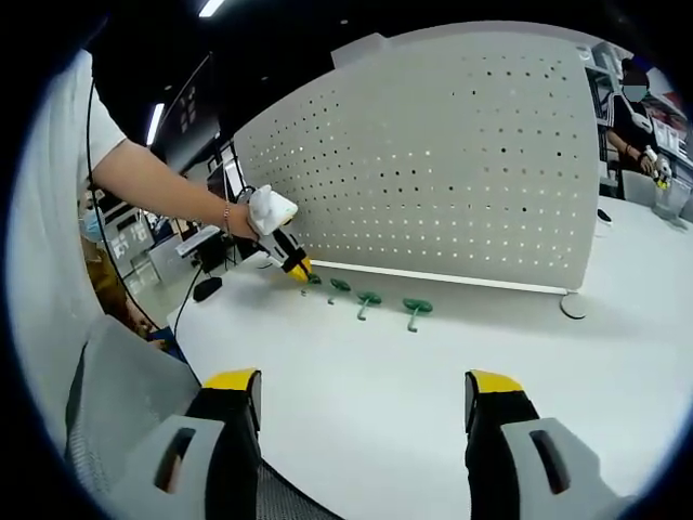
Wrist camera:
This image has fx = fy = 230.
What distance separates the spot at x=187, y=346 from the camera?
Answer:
About 33.9 centimeters.
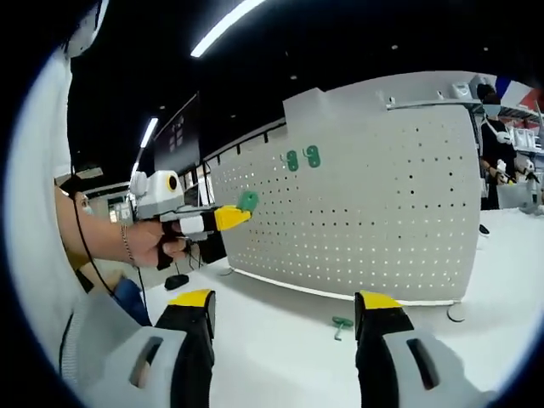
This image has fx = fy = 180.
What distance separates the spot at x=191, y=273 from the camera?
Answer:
About 62.3 centimeters.
